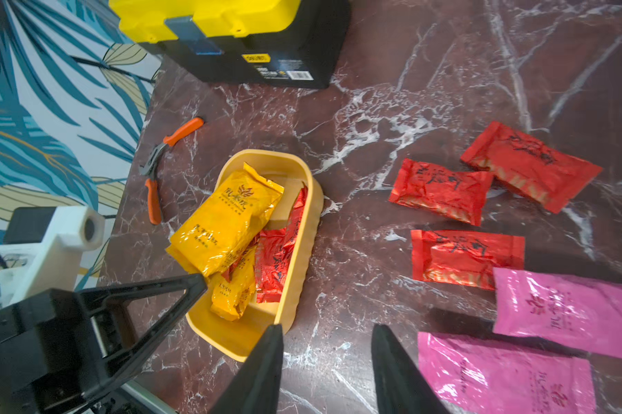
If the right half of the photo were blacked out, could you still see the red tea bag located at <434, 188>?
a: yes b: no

b

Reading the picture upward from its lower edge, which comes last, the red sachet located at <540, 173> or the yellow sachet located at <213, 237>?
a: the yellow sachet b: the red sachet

b

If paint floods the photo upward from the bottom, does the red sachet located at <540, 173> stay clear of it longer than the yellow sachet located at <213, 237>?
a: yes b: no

a

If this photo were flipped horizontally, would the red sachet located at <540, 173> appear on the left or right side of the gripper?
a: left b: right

a

